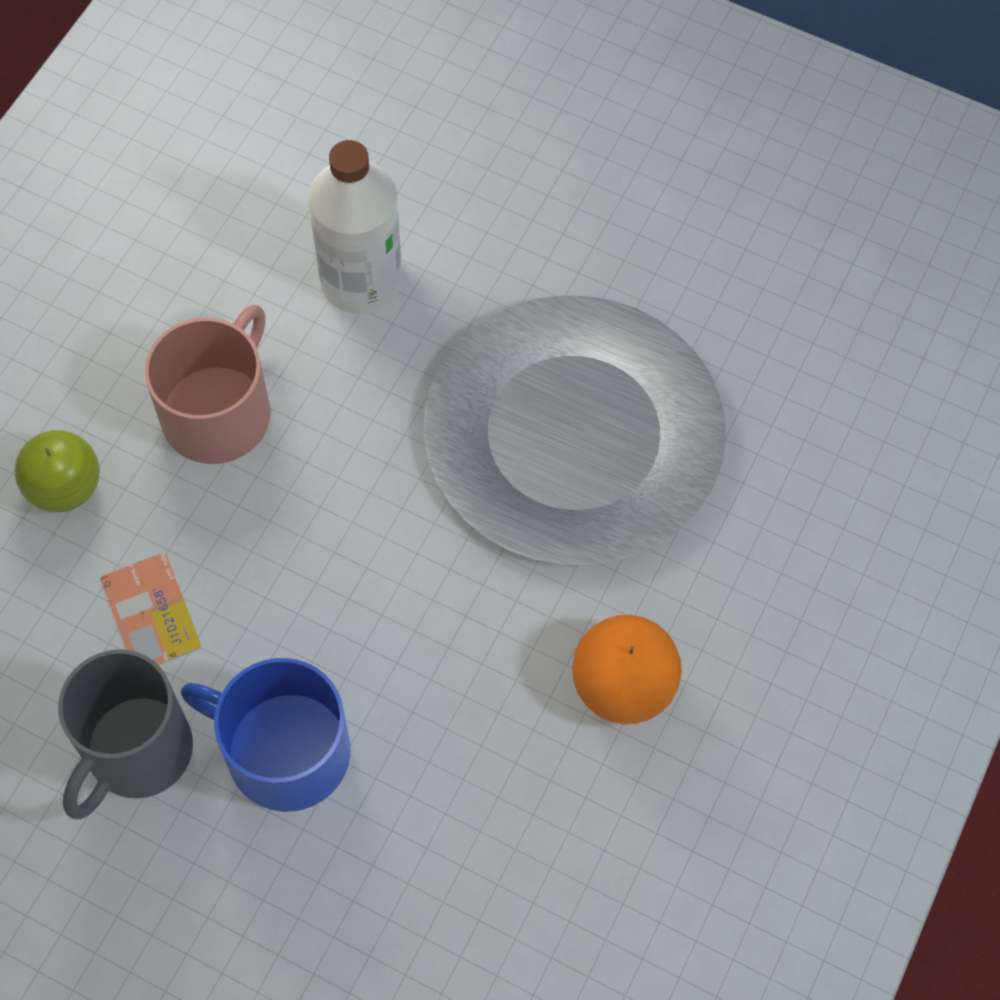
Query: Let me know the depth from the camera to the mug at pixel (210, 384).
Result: 4.8 ft
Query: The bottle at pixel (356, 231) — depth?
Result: 4.5 ft
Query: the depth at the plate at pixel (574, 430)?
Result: 4.7 ft
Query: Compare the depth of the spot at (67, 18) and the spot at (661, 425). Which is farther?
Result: The spot at (67, 18)
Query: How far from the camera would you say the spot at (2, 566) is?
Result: 4.6 ft
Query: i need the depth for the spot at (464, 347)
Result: 4.8 ft
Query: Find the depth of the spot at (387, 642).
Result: 4.5 ft
